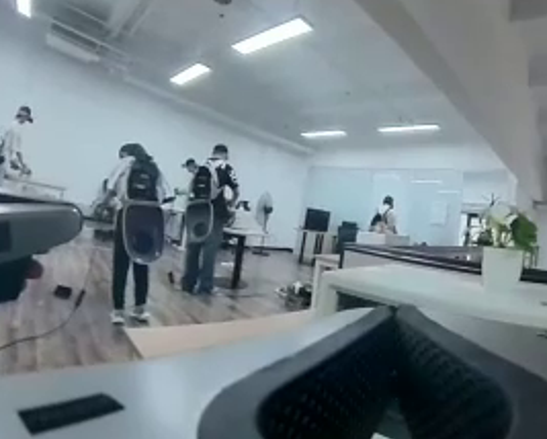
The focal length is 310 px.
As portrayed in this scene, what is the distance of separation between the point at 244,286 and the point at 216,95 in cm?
403.0

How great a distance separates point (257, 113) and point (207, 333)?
21.228 feet

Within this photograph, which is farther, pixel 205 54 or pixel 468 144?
pixel 205 54

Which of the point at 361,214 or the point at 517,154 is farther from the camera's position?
the point at 361,214

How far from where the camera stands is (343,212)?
250.12 inches

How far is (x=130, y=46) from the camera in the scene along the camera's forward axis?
533.1 cm

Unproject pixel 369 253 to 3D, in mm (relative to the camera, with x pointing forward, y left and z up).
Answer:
(1199, -369, -142)

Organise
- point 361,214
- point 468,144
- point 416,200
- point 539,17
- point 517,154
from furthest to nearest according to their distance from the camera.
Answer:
point 361,214, point 416,200, point 468,144, point 517,154, point 539,17

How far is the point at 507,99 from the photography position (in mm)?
2492

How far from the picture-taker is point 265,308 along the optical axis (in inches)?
141.09

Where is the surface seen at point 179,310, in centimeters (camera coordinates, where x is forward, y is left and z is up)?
(312.9, 91.0, -85.8)

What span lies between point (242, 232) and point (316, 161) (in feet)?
10.599

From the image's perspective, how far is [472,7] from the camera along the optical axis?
1.652 m

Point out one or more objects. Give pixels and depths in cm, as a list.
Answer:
- white box (470, 306): 33.0 cm

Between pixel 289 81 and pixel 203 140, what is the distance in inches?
81.91

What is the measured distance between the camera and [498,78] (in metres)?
2.231

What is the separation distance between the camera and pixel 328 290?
0.489 m

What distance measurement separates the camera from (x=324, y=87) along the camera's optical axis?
5.691 m
